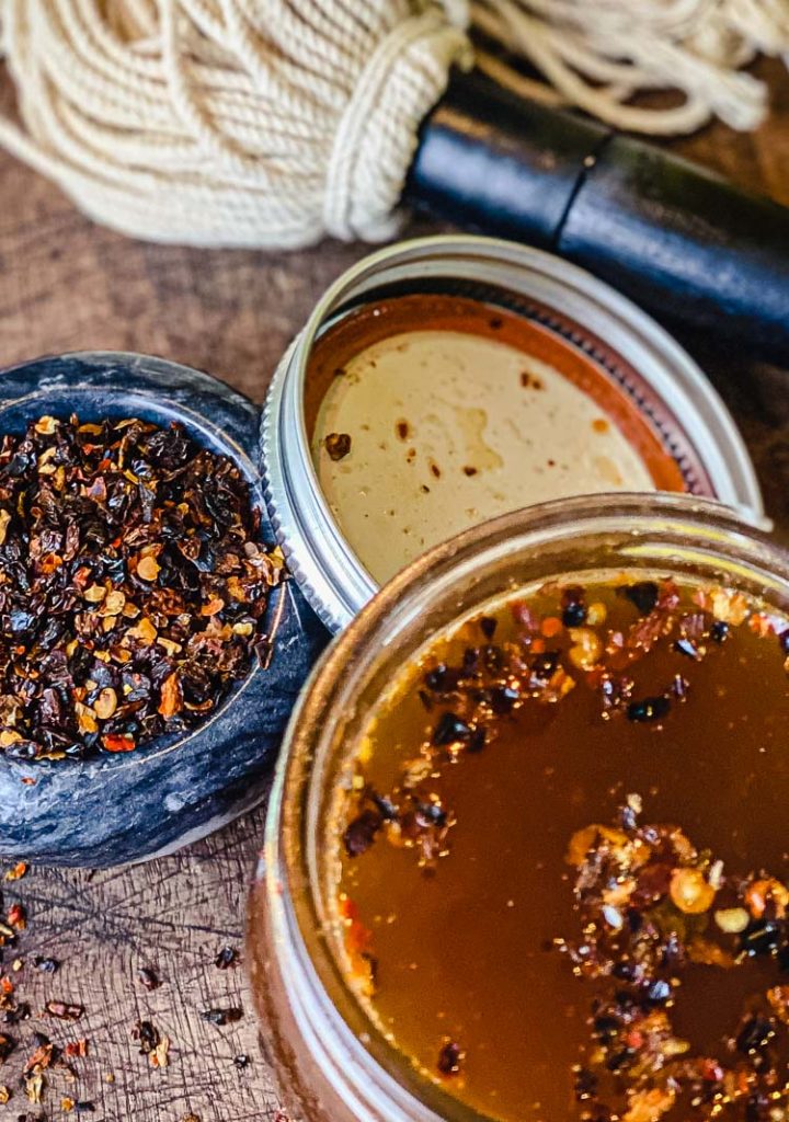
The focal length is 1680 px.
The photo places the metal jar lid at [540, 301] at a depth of 26cm.
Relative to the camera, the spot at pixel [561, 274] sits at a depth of 25cm.
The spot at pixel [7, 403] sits 23cm from the camera.
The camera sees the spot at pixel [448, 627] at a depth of 22cm.
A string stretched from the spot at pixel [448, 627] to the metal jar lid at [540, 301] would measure 6cm.
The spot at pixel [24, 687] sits 22cm from the camera.
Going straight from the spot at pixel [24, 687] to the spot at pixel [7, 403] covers 4cm.
